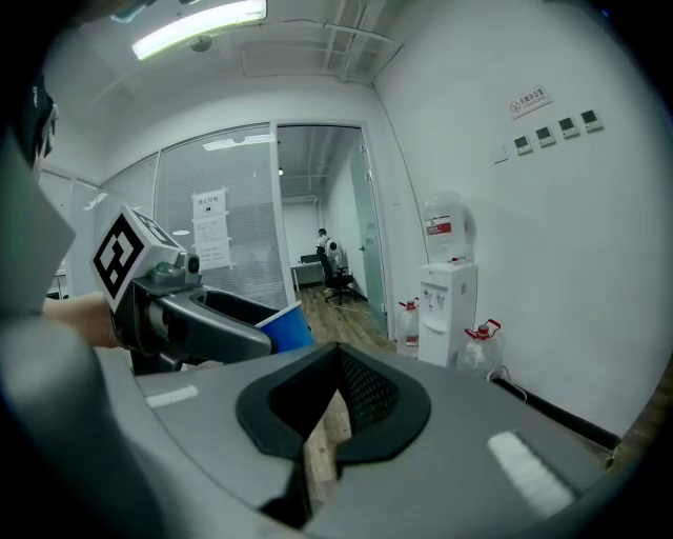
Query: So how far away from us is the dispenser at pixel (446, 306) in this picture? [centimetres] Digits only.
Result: 88.2
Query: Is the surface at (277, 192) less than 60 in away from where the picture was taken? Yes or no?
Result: Yes
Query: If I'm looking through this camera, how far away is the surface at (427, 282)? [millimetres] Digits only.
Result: 985
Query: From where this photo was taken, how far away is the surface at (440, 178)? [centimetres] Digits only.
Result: 98.8
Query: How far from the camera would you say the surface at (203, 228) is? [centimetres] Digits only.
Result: 110.2
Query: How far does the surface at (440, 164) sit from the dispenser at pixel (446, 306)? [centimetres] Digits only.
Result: 102.3
